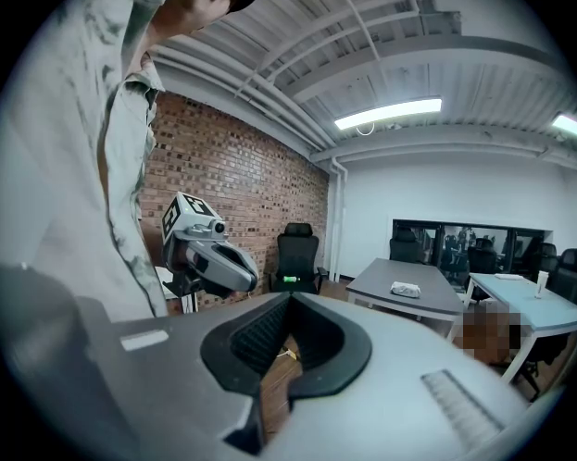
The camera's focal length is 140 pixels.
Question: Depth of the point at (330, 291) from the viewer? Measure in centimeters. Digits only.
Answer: 228.6

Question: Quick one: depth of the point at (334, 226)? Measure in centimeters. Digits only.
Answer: 268.4

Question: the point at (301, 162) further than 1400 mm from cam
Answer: yep

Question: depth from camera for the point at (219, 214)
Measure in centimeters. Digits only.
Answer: 136.2

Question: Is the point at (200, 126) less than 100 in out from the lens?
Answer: yep

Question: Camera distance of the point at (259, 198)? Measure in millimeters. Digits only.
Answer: 1722

